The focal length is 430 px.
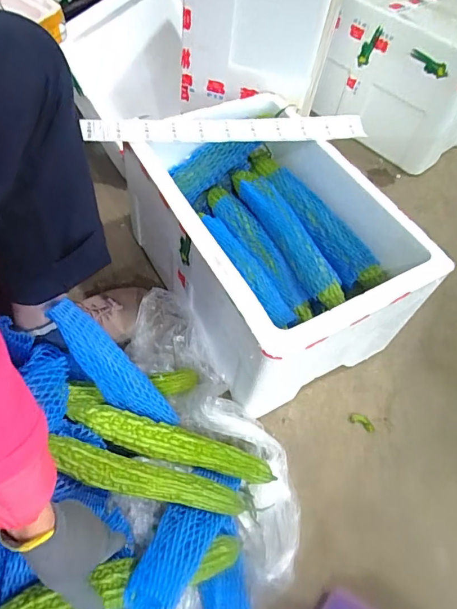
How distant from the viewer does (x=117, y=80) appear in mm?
857

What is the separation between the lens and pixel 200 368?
656 mm

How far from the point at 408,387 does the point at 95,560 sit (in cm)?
53.3

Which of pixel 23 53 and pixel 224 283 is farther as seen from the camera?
pixel 224 283

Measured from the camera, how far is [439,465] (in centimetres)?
67.5

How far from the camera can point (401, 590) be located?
22.25 inches

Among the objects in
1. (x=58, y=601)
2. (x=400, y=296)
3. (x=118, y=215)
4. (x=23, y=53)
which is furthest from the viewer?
(x=118, y=215)

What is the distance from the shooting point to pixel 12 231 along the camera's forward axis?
0.457m

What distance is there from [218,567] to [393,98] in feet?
3.180

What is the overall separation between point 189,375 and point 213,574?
0.261 meters

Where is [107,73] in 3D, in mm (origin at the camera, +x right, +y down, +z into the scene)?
(-241, -459, 847)

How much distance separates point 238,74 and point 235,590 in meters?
0.769

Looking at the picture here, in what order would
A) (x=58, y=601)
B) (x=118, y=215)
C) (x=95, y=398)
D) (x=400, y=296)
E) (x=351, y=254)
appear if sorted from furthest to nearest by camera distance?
(x=118, y=215)
(x=351, y=254)
(x=95, y=398)
(x=400, y=296)
(x=58, y=601)

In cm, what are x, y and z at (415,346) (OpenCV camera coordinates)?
(31.8, 7.2, 75.9)

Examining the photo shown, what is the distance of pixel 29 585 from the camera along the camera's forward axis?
0.468m

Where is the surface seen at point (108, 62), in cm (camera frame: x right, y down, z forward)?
(-23.8, -48.0, 84.4)

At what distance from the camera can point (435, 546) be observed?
1.994ft

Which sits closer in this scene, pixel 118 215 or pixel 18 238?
pixel 18 238

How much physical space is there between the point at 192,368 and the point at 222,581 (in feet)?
0.925

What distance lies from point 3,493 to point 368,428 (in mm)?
519

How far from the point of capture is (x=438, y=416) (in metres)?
0.717

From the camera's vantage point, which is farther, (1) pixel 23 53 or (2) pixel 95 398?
(2) pixel 95 398

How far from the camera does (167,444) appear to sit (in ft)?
1.890
